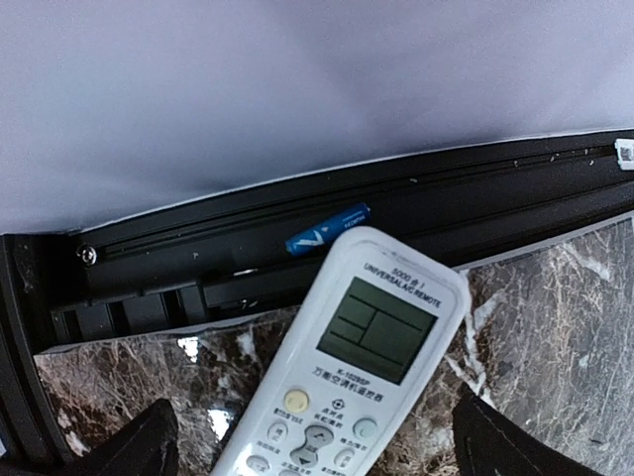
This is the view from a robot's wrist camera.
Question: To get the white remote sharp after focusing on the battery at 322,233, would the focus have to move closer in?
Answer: yes

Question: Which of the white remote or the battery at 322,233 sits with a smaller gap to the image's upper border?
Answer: the battery

